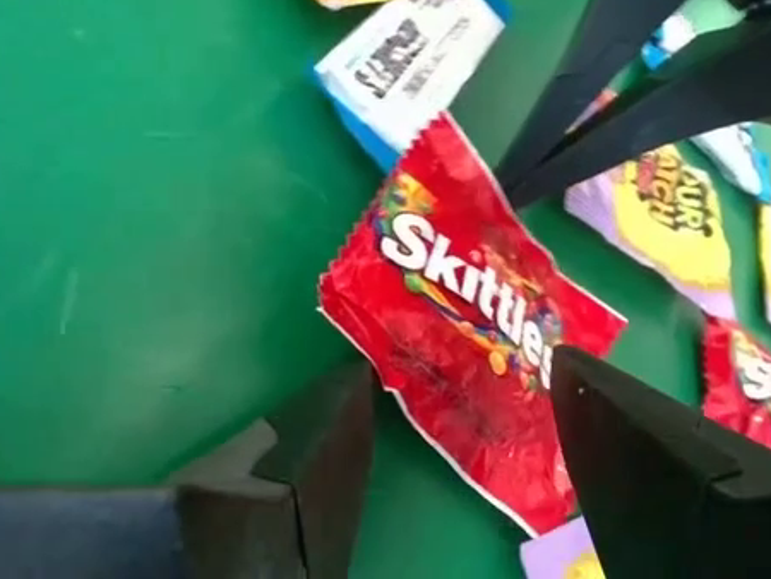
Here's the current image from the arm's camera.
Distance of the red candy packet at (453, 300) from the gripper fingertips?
0.6 in.
